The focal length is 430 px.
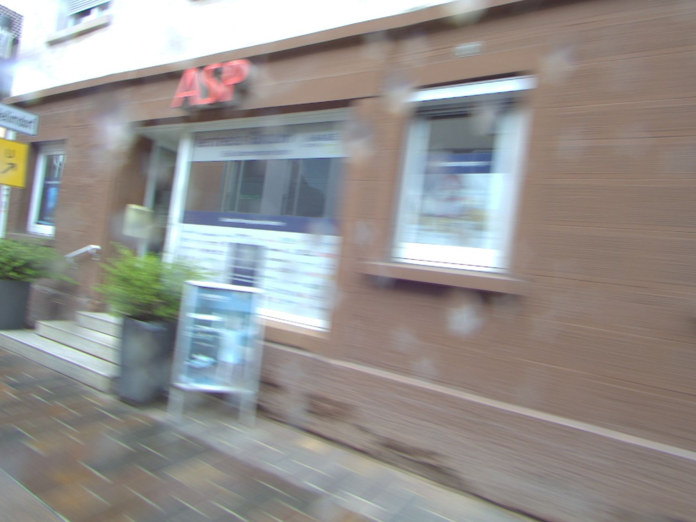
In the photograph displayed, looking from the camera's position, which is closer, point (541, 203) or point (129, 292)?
point (541, 203)

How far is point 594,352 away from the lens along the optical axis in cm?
273

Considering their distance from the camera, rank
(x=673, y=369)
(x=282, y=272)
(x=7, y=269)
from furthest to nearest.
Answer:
1. (x=7, y=269)
2. (x=282, y=272)
3. (x=673, y=369)

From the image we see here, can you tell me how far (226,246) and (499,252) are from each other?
2.97m

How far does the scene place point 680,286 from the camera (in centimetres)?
256

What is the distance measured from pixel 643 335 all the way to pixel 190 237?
14.5ft

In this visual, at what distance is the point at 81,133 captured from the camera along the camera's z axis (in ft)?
20.1

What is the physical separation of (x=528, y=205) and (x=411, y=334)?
1251 mm

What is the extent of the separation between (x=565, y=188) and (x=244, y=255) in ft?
10.3

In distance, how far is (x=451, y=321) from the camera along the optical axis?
3.21m

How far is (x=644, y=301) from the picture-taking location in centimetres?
264

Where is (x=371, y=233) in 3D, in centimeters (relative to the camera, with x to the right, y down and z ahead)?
(20, -22, 366)

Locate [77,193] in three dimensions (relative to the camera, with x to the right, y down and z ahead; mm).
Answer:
(-3830, -923, 6089)

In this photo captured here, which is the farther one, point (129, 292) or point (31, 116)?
point (31, 116)

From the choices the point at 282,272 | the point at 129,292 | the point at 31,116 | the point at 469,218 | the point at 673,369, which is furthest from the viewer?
the point at 31,116

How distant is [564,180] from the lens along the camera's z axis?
9.61 ft

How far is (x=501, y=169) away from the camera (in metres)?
3.34

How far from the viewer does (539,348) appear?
9.48ft

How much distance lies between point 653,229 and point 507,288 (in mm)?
914

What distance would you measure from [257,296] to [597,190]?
2.77 metres

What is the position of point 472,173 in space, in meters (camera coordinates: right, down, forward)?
(1.00, -0.68, 3.47)

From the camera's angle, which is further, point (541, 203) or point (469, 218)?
point (469, 218)

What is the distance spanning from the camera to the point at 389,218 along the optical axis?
3617mm
